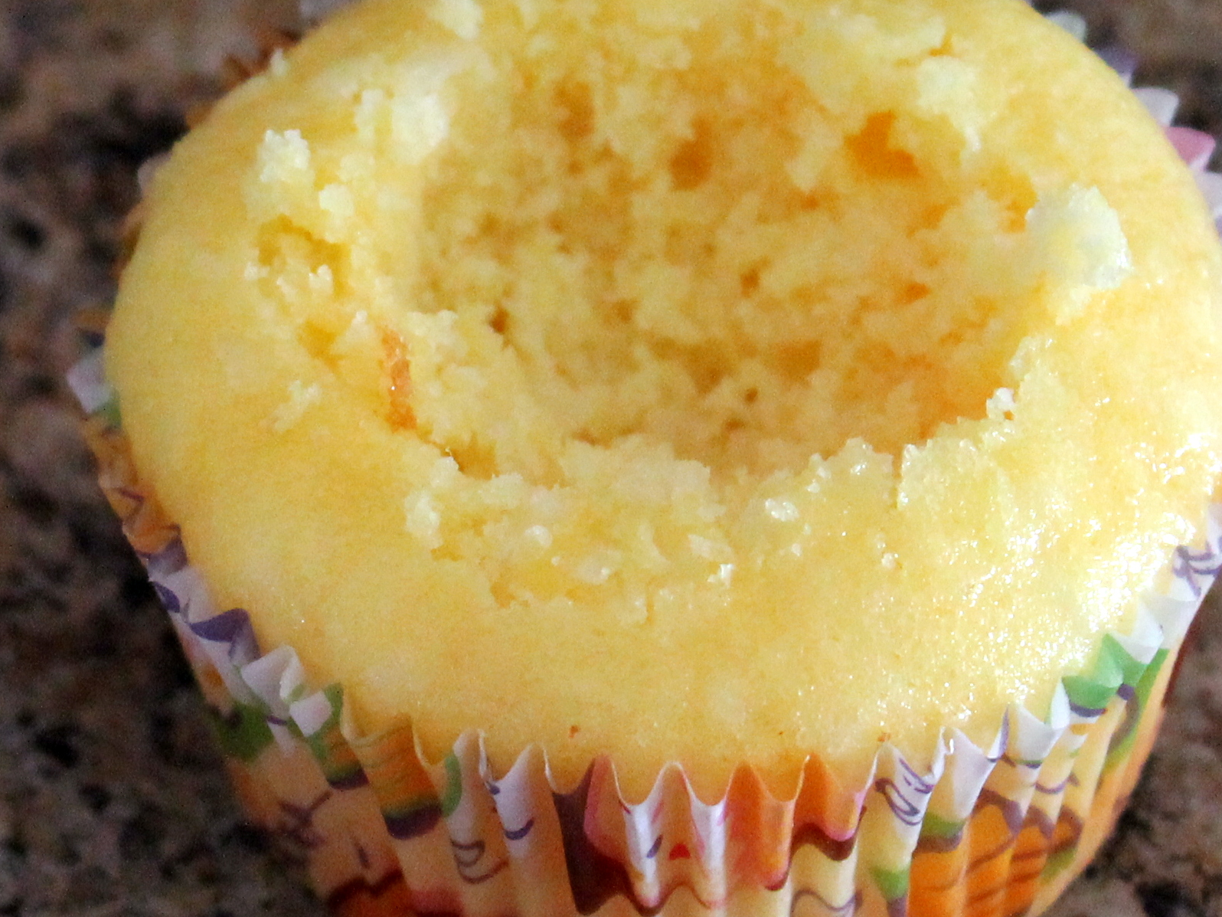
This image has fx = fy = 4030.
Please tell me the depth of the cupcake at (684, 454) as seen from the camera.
0.247 metres

